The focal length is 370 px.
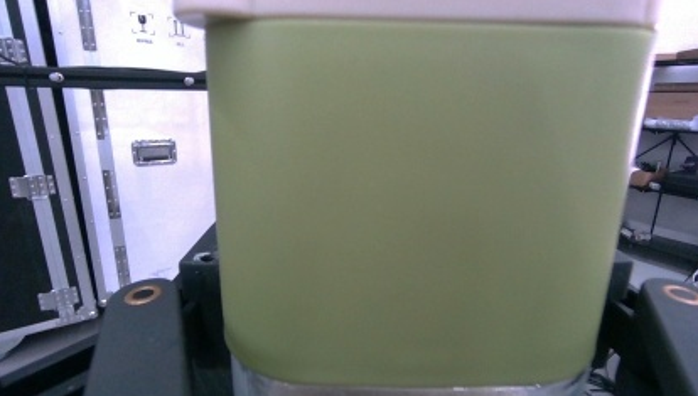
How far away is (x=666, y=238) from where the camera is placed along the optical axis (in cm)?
238.7

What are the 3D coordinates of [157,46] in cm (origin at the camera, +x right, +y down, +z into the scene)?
(-73.8, -58.6, 140.8)

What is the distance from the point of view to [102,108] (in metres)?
1.354

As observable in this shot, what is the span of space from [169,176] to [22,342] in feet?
2.654

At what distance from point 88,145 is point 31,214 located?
0.302 m

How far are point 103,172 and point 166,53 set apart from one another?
20.60 inches

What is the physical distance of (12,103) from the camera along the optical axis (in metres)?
1.184

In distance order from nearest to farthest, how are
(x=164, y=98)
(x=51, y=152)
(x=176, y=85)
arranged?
(x=176, y=85) < (x=51, y=152) < (x=164, y=98)

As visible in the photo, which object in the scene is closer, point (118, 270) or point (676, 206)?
point (118, 270)

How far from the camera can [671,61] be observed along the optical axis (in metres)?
2.085

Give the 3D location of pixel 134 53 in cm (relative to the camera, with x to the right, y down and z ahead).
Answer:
(-80.9, -54.6, 137.3)

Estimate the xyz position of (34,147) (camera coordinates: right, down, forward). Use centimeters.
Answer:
(-106.6, -17.2, 123.7)

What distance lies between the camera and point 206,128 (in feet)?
5.192

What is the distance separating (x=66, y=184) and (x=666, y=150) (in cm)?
325.3

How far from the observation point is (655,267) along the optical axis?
2194 millimetres

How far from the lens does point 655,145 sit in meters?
2.386

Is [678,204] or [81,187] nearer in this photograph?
[81,187]

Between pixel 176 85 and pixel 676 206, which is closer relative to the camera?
pixel 176 85

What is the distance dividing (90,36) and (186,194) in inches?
26.17

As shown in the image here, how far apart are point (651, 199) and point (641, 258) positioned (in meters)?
0.464

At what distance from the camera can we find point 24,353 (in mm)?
1366

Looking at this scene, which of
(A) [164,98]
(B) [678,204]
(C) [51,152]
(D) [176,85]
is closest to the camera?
(D) [176,85]

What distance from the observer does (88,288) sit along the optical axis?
1.438 metres
